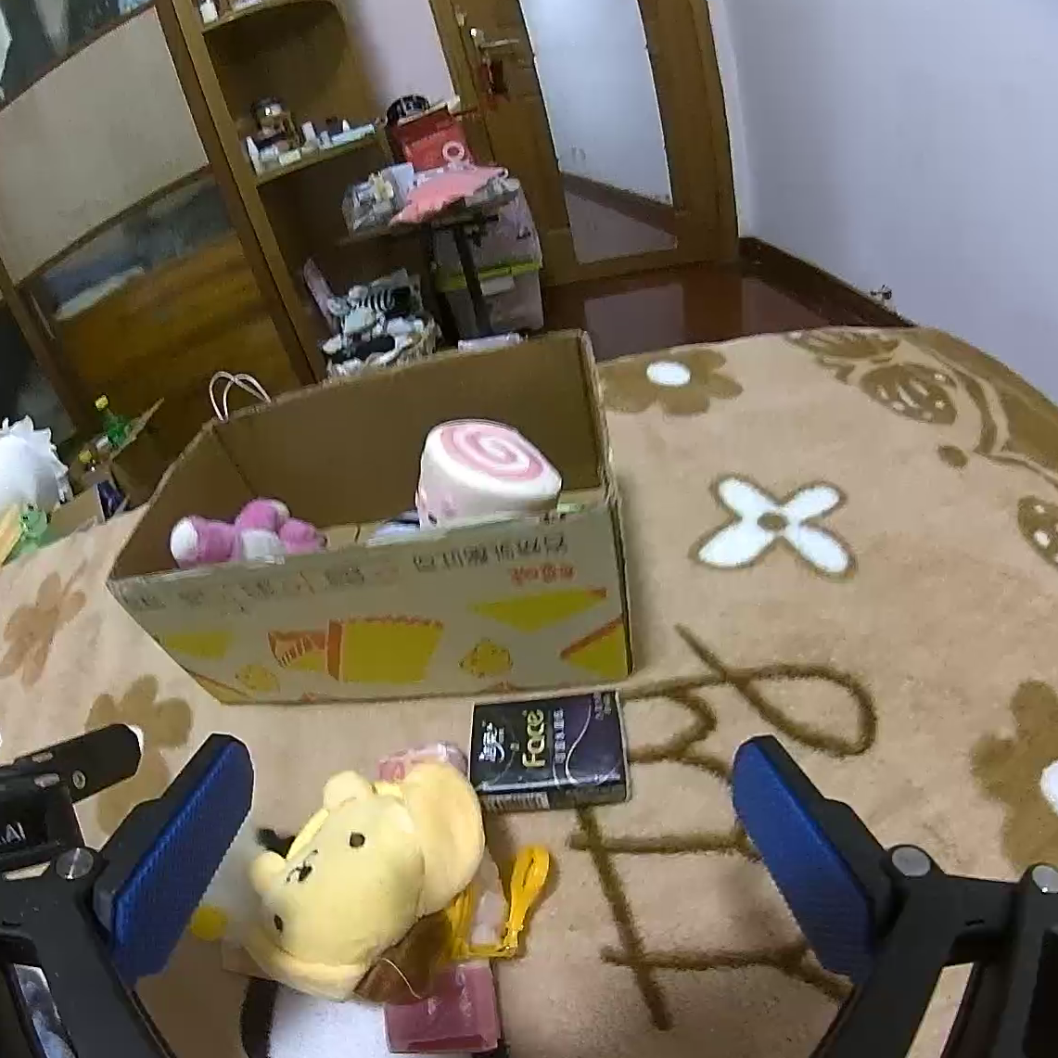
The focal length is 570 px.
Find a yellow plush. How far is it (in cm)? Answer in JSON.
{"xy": [384, 858], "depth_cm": 17.2}
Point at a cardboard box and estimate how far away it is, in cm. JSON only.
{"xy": [497, 606], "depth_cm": 22.5}
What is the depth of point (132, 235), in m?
1.050
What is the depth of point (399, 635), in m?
0.243
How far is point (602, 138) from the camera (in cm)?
150.0
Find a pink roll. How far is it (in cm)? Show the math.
Position in the image: (482, 468)
Endpoints: (420, 476), (547, 460)
Size in pixels = sqrt((547 - 420)**2 + (476 - 460)**2) = 128 px
Actual size ~ 5.8 cm
Distance from the camera = focal length * actual size / size in pixels = 570 * 5.8 / 128 = 25.8 cm
